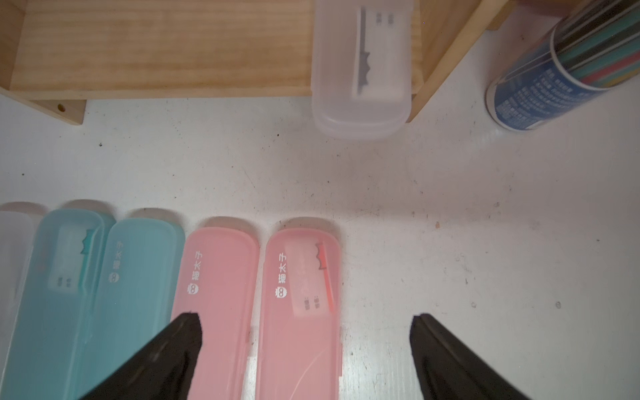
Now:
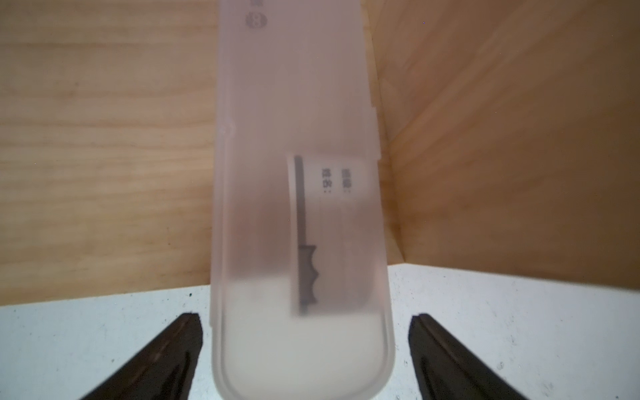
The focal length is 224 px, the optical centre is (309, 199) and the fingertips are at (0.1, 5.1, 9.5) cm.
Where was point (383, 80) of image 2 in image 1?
out of view
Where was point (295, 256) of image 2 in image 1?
[357, 57]
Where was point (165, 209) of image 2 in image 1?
[283, 46]
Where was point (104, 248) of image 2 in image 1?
[251, 64]
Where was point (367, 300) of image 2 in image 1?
[397, 84]
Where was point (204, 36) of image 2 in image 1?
out of view
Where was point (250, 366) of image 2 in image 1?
[331, 110]
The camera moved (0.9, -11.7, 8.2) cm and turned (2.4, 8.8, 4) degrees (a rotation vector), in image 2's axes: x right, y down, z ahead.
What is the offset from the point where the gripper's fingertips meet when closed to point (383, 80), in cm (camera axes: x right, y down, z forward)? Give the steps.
Same point in image 1: out of view, so can't triangulate
Estimated depth ≈ 12.0 cm
Right of the camera ≈ 4.0 cm
Down from the camera ≈ -6.0 cm
From the fingertips = (right, down, depth) - fingertips = (4.0, -6.0, 12.0) - (0.1, 5.1, 9.5) = (3.9, -11.1, 2.5) cm
Between the fingers? no
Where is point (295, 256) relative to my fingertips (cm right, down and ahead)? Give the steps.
Same point in image 1: (357, 57)
Lens distortion: small, but non-square pixels can throw off triangulation
Estimated depth ≈ 9.5 cm
Right of the camera = (x - centre x) * depth / focal length = (295 - 309) * 9.5 / 224 = -0.6 cm
Down from the camera = (y - centre y) * depth / focal length = (256 - 199) * 9.5 / 224 = 2.4 cm
From the fingertips = (right, down, depth) - fingertips = (-0.6, 2.4, 9.5) - (0.1, 5.1, 9.5) = (-0.7, -2.7, 0.0) cm
Between the fingers? no
